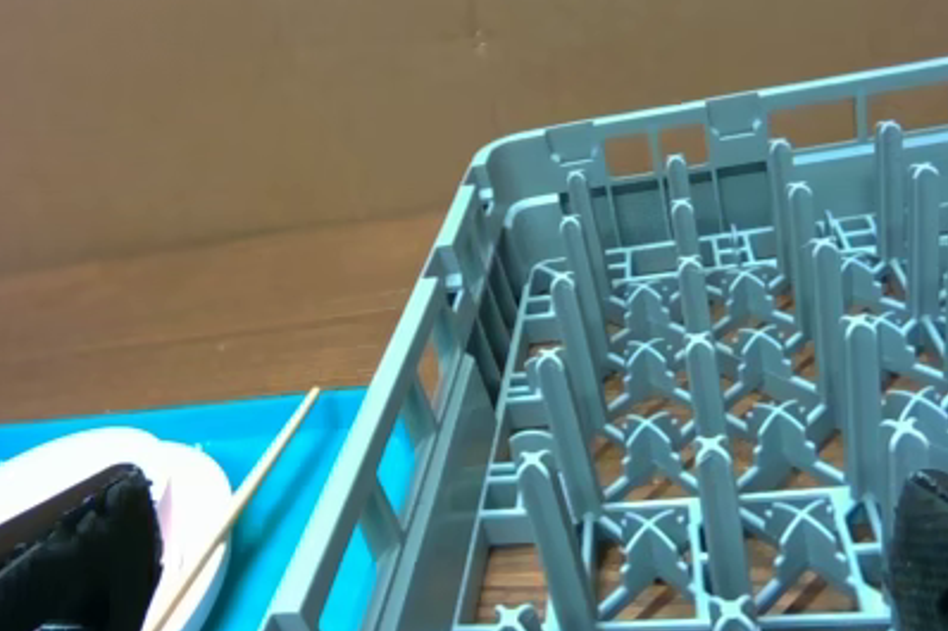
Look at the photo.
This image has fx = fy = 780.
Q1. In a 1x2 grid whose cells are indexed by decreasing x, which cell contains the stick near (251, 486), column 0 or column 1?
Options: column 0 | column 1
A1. column 1

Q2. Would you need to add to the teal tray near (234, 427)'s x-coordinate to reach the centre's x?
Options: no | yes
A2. yes

